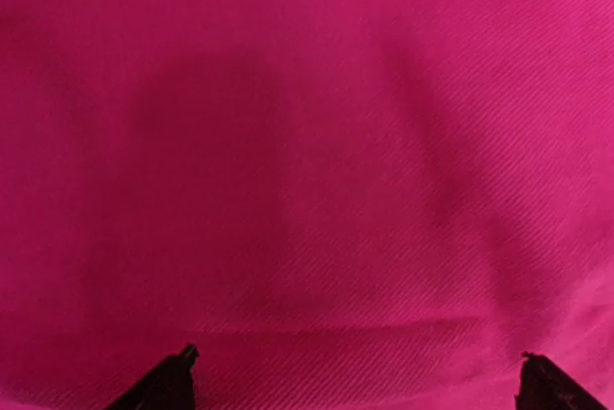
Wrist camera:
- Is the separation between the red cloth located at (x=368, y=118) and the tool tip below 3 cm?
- No.
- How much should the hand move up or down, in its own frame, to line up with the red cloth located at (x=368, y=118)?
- 4.4 cm up.
